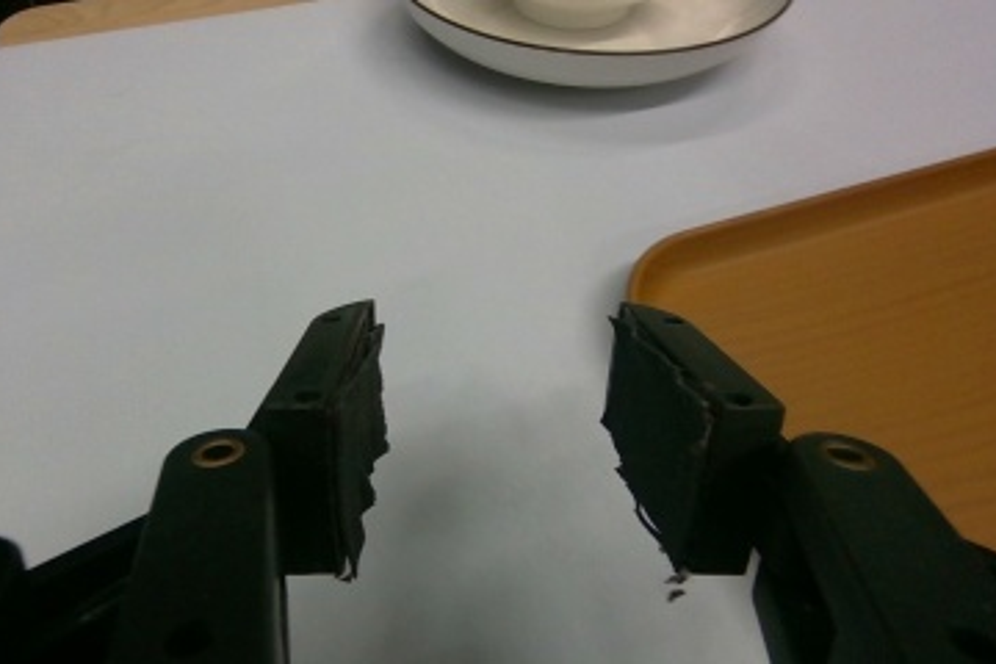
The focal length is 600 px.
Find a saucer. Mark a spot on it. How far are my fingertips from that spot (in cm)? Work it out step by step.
Where the fingertips would meet: pixel (493, 343), depth ≈ 11.2 cm
Saucer: pixel (540, 48), depth ≈ 22.2 cm
Forward = object depth - fingertip depth = 22.2 - 11.2 = 11.0 cm
Right of the fingertips ≈ 2.7 cm
Down from the fingertips ≈ -10.7 cm
Total distance = √(forward² + right² + down²) = √(11.0² + 2.7² + (-10.7)²) = 15.6 cm
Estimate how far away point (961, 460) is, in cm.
15.2
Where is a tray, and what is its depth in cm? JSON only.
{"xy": [853, 289], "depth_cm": 18.7}
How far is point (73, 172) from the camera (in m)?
0.231
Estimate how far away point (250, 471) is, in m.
0.066
